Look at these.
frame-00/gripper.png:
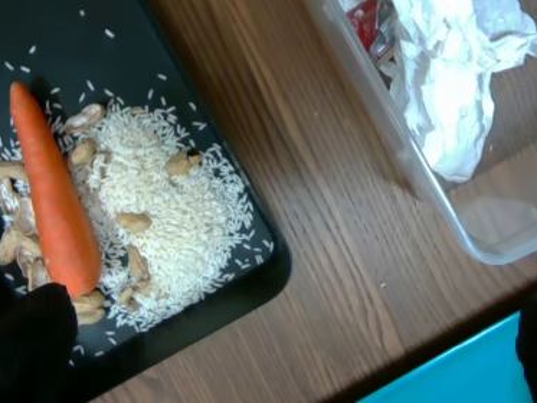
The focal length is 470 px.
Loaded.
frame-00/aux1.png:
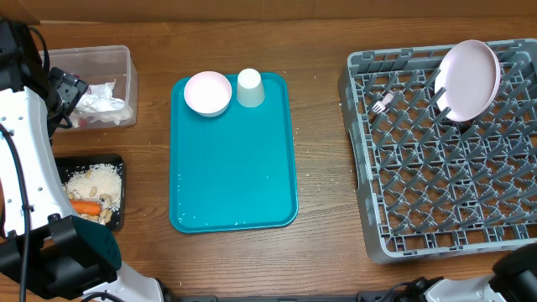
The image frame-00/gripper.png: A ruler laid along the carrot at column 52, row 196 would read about one hundred thirty-seven millimetres.
